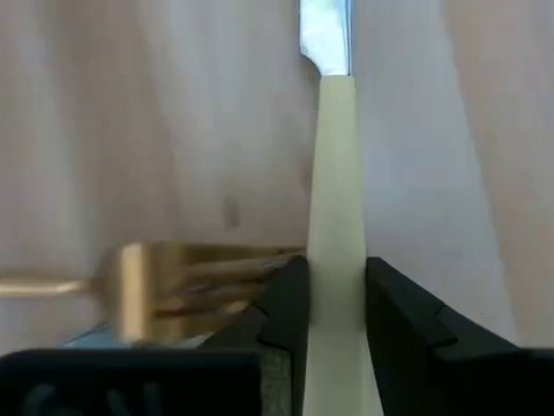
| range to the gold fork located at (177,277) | 109 mm |
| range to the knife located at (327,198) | 105 mm |
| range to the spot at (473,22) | 118 mm |
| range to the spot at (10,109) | 131 mm |
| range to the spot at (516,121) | 115 mm |
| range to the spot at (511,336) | 113 mm |
